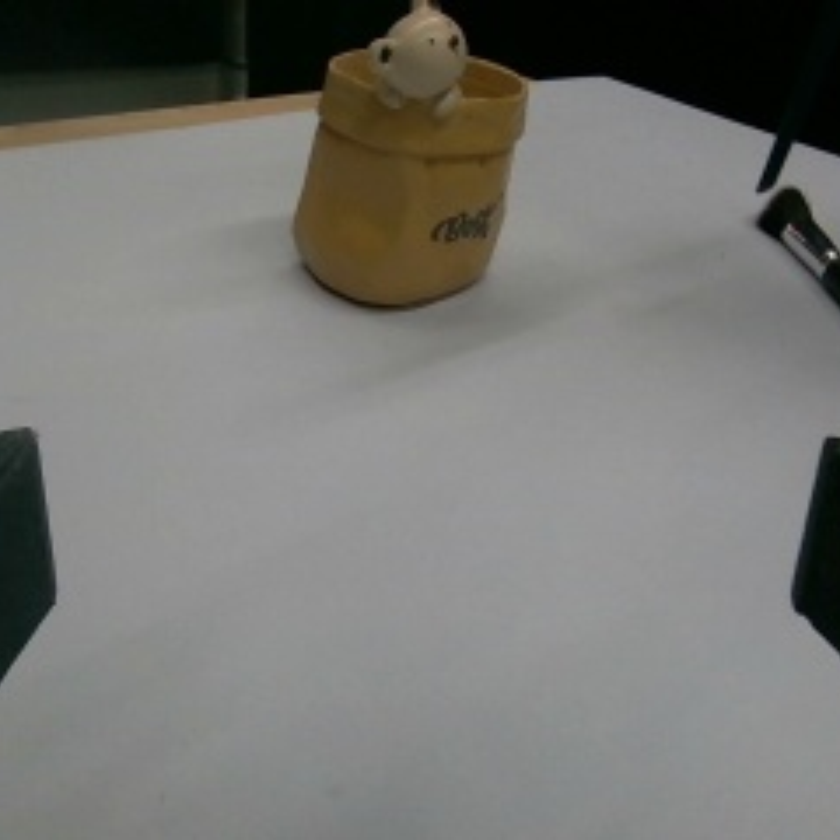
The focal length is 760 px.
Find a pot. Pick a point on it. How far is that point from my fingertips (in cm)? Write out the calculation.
Where the fingertips would meet: at (412, 471), depth ≈ 11.4 cm
Pot: at (407, 173), depth ≈ 26.1 cm
Ahead = object depth - fingertip depth = 26.1 - 11.4 = 14.7 cm
Right of the fingertips ≈ 1.1 cm
Down from the fingertips ≈ -9.3 cm
Distance = √(ahead² + right² + down²) = √(14.7² + 1.1² + (-9.3)²) = 17.4 cm
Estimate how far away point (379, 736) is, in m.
0.156
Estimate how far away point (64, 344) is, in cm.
25.6
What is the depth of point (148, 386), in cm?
24.3
